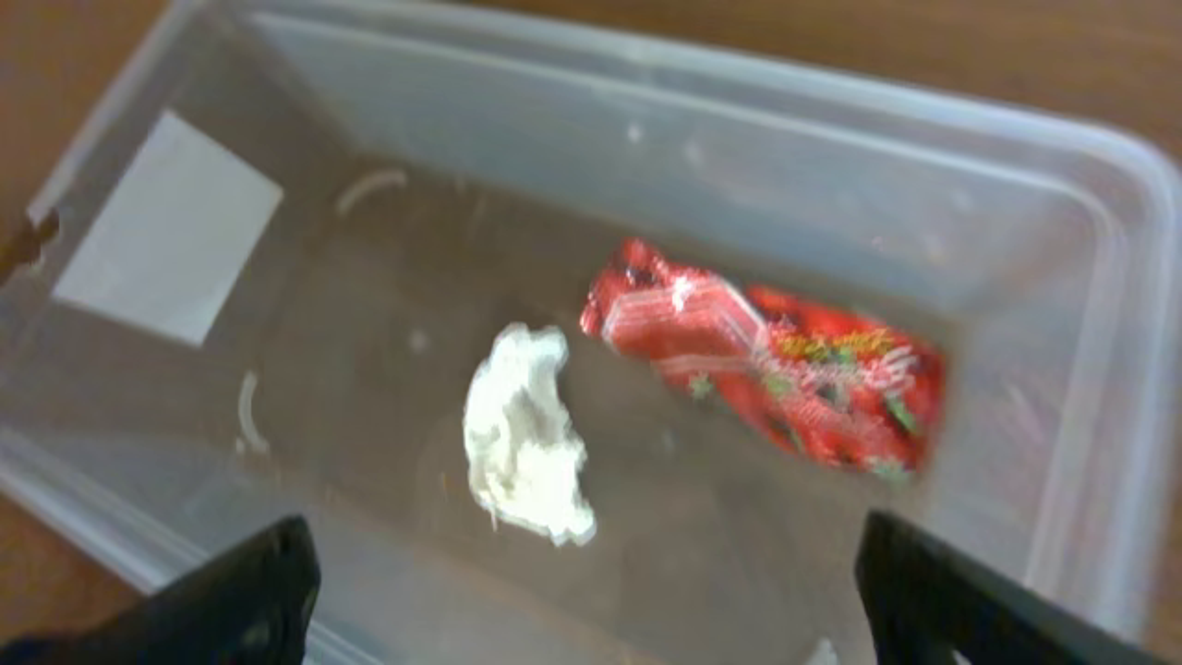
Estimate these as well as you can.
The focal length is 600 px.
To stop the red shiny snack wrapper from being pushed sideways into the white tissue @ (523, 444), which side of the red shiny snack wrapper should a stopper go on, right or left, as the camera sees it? left
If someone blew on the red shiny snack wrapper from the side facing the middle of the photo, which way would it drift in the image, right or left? right
